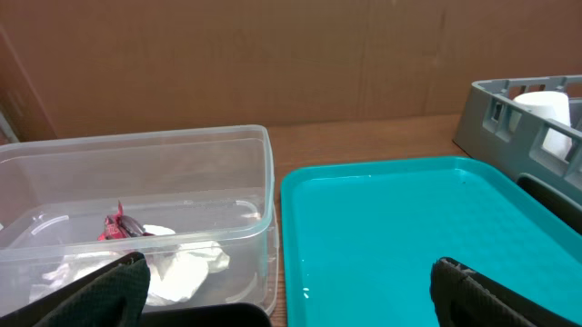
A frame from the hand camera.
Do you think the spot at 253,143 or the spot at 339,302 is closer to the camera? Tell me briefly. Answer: the spot at 339,302
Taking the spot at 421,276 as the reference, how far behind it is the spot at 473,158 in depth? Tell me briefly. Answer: Looks like 0.195m.
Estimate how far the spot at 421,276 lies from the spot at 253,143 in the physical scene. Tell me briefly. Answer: My estimate is 0.230m.
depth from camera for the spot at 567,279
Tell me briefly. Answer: Roughly 0.272m from the viewpoint.
